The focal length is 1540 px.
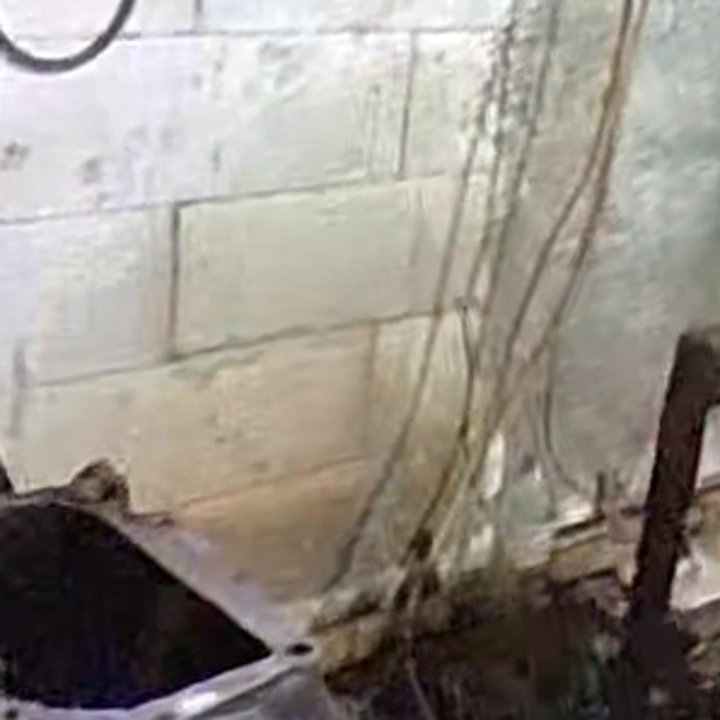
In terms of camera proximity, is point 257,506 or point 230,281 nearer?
point 230,281

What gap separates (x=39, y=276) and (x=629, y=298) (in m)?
1.229

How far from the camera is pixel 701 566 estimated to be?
8.493 feet

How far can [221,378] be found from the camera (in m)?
1.990

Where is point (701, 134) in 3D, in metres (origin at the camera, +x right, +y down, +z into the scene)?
(0.558, -0.368, 2.470)

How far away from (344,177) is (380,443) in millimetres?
426

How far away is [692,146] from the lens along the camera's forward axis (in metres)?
2.480

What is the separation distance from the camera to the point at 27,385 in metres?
1.817

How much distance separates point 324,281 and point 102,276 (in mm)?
339

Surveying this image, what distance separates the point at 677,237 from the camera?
102.15 inches

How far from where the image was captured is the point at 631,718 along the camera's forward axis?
6.717 ft

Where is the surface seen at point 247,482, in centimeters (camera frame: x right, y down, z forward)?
(-15.0, 16.3, 209.7)

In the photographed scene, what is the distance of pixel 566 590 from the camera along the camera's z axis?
2.168m

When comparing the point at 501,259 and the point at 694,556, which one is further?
the point at 694,556

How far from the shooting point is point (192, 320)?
1.898 meters

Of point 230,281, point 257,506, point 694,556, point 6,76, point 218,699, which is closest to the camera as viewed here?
point 218,699

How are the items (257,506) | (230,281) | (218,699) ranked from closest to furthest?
(218,699) < (230,281) < (257,506)

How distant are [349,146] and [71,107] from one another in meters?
0.410

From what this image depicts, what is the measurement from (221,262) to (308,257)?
0.440ft

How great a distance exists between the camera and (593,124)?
215.5 cm

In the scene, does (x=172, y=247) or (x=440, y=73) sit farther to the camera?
(x=440, y=73)

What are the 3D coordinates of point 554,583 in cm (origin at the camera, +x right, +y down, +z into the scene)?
(27.3, 31.2, 217.2)

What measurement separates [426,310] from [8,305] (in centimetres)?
61.6
